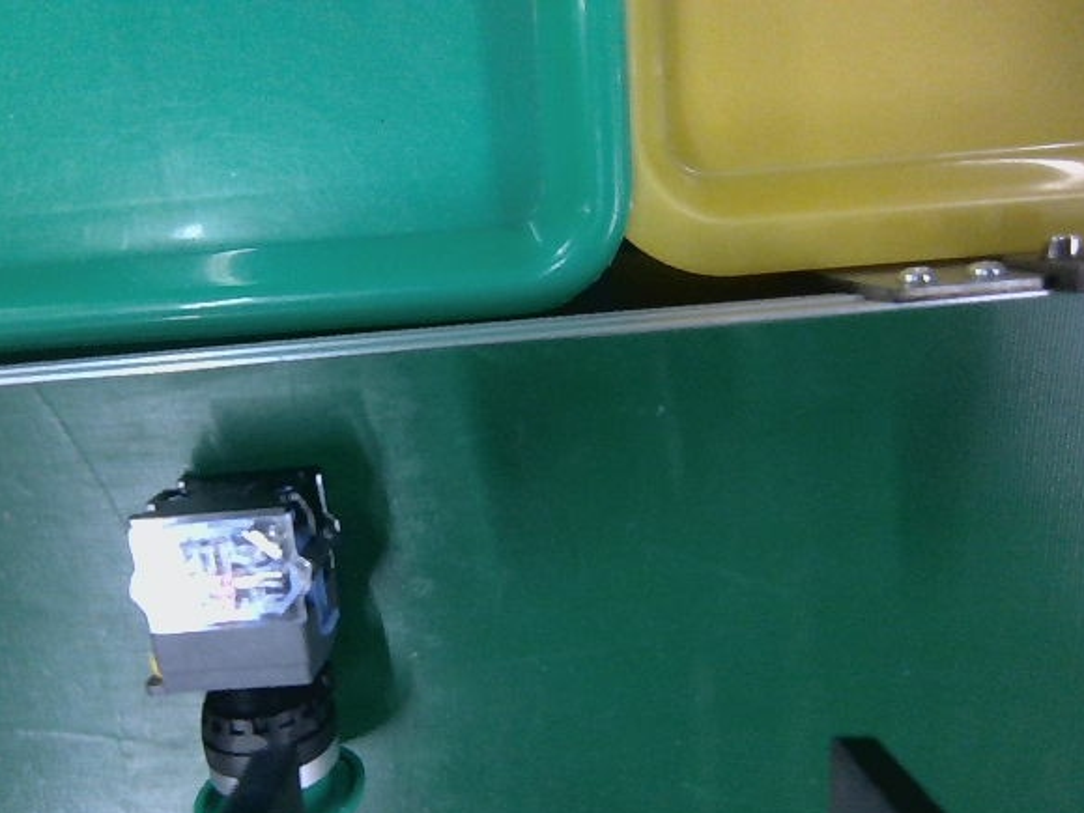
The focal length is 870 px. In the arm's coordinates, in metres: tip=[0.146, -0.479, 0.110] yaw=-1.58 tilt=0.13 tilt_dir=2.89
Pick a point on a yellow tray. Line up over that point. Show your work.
Yellow tray: pixel (813, 131)
Going straight down, the gripper lands at: (551, 648)
Error right in the picture ≈ 0.073 m
Error up in the picture ≈ 0.121 m
Picture right, in the arm's axes = (cos(yaw), sin(yaw)) = (cos(-1.58), sin(-1.58)) = (-0.009, -1.000)
Picture up, in the arm's axes = (-sin(yaw), cos(yaw)) = (1.000, -0.009)
Move = error right × picture right + error up × picture up = 0.073 × (-0.009, -1.000) + 0.121 × (1.000, -0.009) = (0.120, -0.074) m
Goal = tip + move = (0.146, -0.479) + (0.120, -0.074) = (0.266, -0.553) m
Length of the move = √(0.120² + (-0.074)²) = 0.141 m
Lined up before the move (within 0.02 m)? 0.141 ≥ 0.02, so no
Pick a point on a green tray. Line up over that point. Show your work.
Green tray: pixel (124, 172)
Going straight down, the gripper lands at: (551, 648)
Error right in the picture ≈ -0.114 m
Error up in the picture ≈ 0.115 m
Picture right, in the arm's axes = (cos(yaw), sin(yaw)) = (cos(-1.58), sin(-1.58)) = (-0.009, -1.000)
Picture up, in the arm's axes = (-sin(yaw), cos(yaw)) = (1.000, -0.009)
Move = error right × picture right + error up × picture up = -0.114 × (-0.009, -1.000) + 0.115 × (1.000, -0.009) = (0.116, 0.113) m
Goal = tip + move = (0.146, -0.479) + (0.116, 0.113) = (0.262, -0.366) m
Length of the move = √(0.116² + 0.113²) = 0.162 m
Lined up before the move (within 0.02 m)? 0.162 ≥ 0.02, so no
